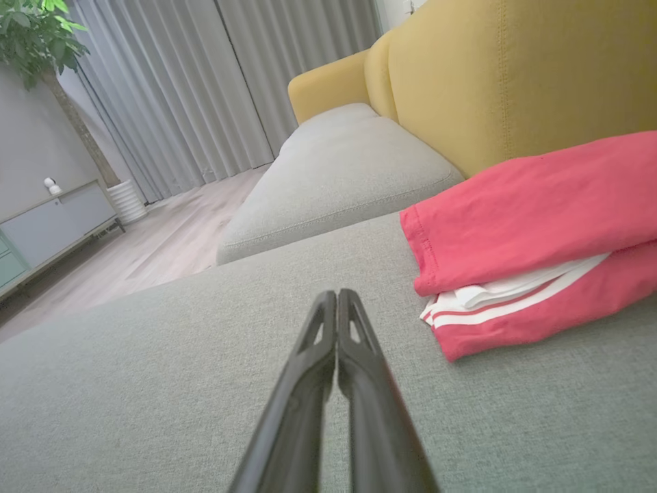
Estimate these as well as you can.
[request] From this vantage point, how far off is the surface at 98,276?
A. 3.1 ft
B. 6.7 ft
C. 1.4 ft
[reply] B
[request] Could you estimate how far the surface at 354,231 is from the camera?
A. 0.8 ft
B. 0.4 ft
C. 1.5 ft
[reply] C
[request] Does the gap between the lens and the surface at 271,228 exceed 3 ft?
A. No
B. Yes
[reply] A
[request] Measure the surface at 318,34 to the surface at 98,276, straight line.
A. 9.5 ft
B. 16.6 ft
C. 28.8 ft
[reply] A
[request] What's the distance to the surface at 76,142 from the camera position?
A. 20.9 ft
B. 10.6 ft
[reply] B
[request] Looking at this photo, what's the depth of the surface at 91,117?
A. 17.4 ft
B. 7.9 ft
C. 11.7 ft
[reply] C
